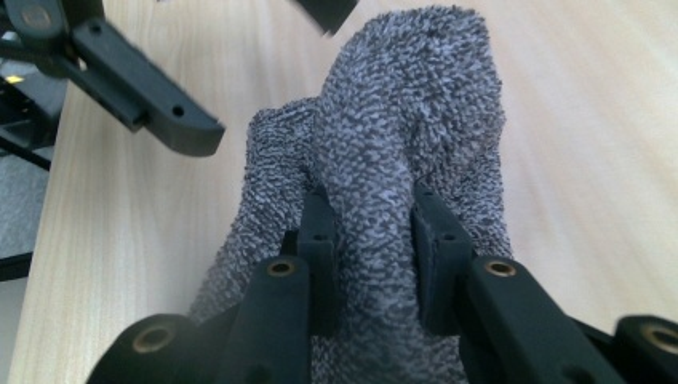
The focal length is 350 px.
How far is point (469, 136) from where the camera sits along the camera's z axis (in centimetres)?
8.7

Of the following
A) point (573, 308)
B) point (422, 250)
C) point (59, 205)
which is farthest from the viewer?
point (59, 205)

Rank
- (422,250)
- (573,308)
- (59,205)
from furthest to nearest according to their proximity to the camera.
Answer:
(59,205) > (573,308) > (422,250)

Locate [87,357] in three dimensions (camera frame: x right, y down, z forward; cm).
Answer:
(-11.9, 7.9, 16.3)

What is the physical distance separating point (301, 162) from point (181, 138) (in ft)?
0.116

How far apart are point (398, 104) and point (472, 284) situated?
0.043m

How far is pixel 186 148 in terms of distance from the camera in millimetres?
105

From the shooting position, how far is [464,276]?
0.218 feet

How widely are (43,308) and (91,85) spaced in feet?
0.472

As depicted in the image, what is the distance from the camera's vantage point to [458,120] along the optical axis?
8.4cm

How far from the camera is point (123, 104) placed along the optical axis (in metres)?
0.099

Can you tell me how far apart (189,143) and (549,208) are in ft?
0.559

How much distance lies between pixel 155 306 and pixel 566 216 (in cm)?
21.0

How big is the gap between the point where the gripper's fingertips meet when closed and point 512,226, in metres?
0.100

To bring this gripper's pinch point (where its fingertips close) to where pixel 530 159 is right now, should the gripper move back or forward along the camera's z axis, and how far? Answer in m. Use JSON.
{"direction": "forward", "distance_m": 0.078}

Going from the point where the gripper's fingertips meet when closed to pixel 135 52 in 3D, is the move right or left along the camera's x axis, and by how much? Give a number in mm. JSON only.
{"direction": "left", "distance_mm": 64}

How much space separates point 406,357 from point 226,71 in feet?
0.746

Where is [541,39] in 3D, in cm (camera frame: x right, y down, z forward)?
(13.4, -10.1, 22.9)

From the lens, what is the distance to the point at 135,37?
26.7cm

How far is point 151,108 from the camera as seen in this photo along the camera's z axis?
0.095 meters

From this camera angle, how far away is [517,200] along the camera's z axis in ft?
0.591

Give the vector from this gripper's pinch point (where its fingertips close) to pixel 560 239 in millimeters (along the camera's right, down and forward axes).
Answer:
(100, 17, 57)

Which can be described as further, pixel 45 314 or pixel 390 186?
pixel 45 314

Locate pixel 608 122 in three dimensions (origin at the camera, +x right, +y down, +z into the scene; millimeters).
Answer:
(154, -39, 196)

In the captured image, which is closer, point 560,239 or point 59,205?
point 560,239

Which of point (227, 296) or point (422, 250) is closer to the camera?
point (422, 250)

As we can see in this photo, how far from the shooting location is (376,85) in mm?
81
